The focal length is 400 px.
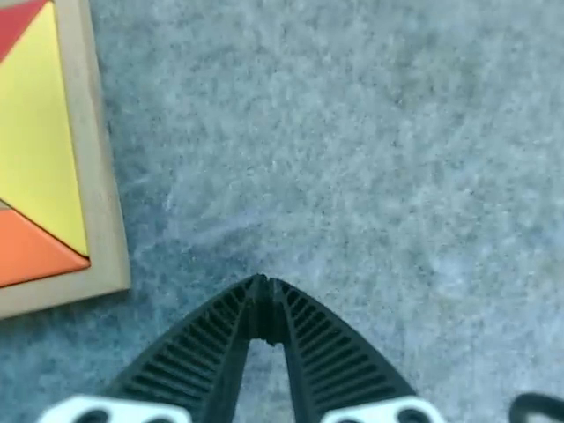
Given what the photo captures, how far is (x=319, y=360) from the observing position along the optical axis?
0.299 ft

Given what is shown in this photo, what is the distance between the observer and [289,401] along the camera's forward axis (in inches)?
5.09

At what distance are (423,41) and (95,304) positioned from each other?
5.89 inches

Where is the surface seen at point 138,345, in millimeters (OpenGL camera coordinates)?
(-52, -45, -134)

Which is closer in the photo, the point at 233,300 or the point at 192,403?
the point at 192,403

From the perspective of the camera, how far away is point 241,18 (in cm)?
15.2

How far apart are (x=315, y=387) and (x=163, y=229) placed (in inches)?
3.19

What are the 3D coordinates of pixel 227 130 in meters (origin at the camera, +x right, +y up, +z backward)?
(-0.024, 0.029, -0.145)

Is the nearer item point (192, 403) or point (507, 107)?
point (192, 403)

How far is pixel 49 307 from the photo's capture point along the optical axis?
0.450 ft

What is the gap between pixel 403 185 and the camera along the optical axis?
139mm

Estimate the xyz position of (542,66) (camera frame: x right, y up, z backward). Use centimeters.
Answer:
(9.0, 5.2, -14.3)

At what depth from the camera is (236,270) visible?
0.136 metres

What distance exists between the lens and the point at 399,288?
134 millimetres

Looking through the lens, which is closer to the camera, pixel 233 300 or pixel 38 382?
pixel 233 300

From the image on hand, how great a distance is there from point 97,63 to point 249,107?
61 mm

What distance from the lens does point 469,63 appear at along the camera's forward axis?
145mm

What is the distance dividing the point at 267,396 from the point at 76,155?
103 millimetres

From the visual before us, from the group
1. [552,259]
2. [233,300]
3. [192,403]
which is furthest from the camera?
[552,259]

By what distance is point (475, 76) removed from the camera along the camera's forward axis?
0.473 feet

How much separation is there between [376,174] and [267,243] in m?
0.046

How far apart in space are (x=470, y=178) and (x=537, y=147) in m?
0.026

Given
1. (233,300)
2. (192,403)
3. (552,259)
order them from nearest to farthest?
(192,403) < (233,300) < (552,259)
